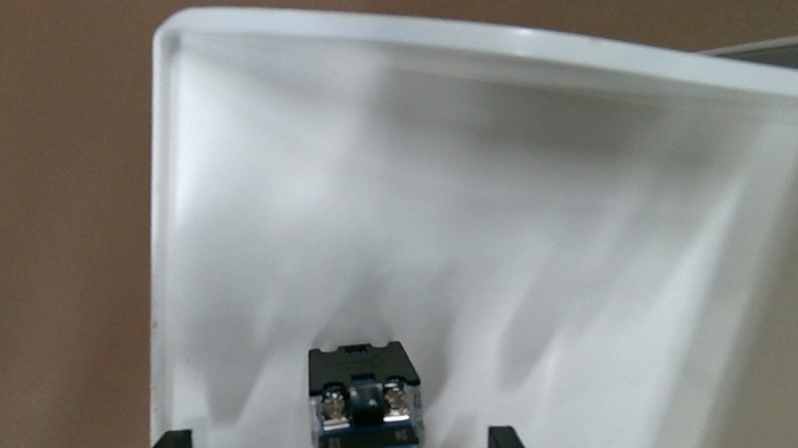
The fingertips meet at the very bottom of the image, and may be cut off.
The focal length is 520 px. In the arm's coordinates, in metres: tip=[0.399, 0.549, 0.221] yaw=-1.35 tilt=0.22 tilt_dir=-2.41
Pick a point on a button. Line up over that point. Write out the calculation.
Button: at (365, 444)
Going straight down, the gripper lands at: (341, 439)
Error right in the image: about 0.005 m
Error up in the image: about 0.015 m
Image right, in the arm's axes = (cos(yaw), sin(yaw)) = (cos(-1.35), sin(-1.35)) = (0.219, -0.976)
Image up, in the arm's axes = (-sin(yaw), cos(yaw)) = (0.976, 0.219)
Move = error right * image right + error up * image up = 0.005 * (0.219, -0.976) + 0.015 * (0.976, 0.219) = (0.016, -0.002) m
Goal = tip + move = (0.399, 0.549) + (0.016, -0.002) = (0.415, 0.547) m
Length of the move = sqrt(0.016^2 + (-0.002)^2) = 0.016 m
Lined up to begin with (within 0.02 m)? 0.016 < 0.02, so yes
